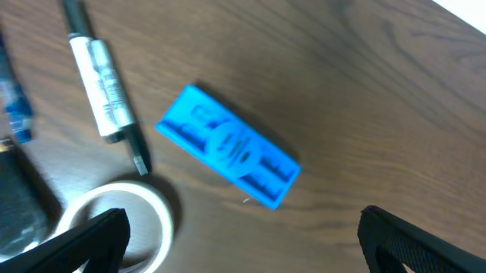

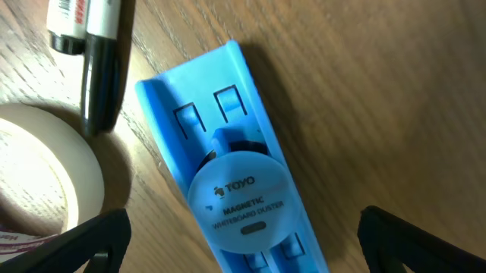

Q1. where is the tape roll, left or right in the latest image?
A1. left

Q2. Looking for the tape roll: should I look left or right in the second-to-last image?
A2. left

